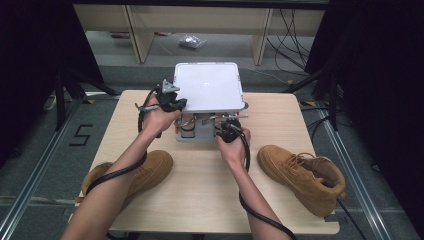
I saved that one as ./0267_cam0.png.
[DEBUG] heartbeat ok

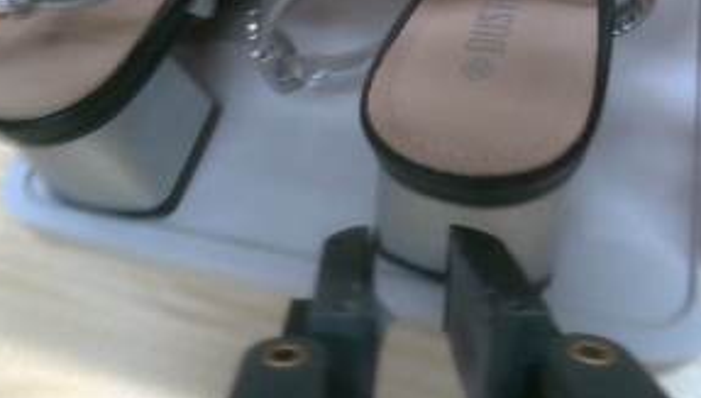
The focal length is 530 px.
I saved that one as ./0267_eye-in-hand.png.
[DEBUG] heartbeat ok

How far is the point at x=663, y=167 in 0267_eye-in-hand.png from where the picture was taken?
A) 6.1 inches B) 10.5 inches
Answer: A) 6.1 inches
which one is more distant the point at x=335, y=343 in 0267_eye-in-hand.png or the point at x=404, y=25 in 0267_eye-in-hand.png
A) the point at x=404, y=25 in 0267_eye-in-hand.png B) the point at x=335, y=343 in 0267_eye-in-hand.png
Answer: A) the point at x=404, y=25 in 0267_eye-in-hand.png
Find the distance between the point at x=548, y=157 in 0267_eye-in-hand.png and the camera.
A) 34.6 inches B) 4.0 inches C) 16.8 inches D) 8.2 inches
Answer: B) 4.0 inches
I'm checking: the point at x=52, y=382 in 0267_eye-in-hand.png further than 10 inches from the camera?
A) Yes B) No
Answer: B) No
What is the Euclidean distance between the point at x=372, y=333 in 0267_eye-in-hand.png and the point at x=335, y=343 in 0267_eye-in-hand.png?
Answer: 0.2 inches
